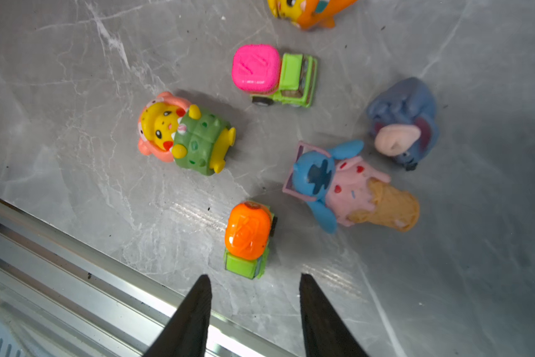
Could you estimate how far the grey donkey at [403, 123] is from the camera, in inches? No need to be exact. 5 in
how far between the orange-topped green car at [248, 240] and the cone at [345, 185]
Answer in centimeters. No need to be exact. 6 cm
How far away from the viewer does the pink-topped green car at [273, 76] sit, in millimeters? 123 mm
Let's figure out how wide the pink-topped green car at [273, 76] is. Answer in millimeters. 34 mm
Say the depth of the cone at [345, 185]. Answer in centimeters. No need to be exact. 11 cm
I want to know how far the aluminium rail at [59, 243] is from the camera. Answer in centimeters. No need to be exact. 19 cm
